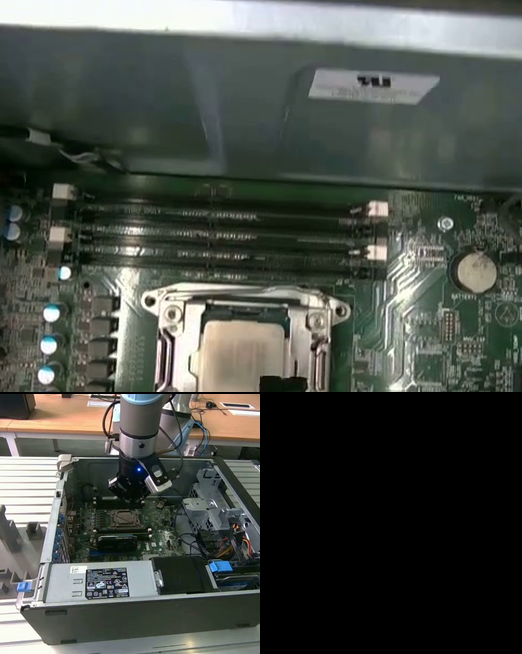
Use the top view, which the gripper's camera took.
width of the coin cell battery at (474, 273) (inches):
0.9
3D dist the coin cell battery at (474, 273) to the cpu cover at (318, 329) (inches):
3.2
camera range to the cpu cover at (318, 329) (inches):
8.1
